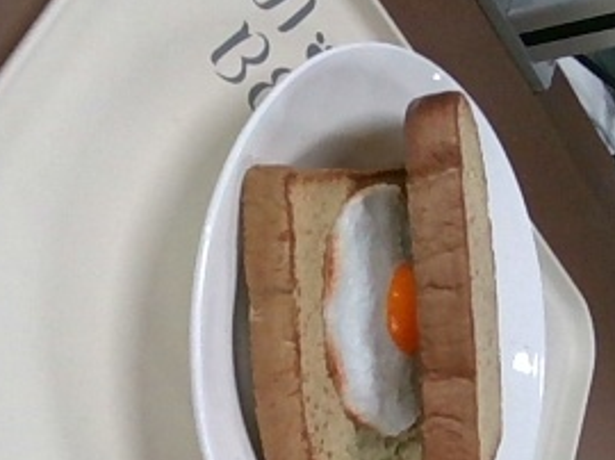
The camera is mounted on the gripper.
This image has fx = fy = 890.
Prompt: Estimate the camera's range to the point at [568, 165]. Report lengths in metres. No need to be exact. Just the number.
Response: 0.54

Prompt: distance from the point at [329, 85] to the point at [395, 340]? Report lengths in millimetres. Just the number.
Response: 94

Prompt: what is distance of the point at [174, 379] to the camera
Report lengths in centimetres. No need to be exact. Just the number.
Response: 29

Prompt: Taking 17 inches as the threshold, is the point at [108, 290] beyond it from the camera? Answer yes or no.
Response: no

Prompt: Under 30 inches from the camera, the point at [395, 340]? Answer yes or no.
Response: yes

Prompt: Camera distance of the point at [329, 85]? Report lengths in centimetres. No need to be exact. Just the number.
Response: 32

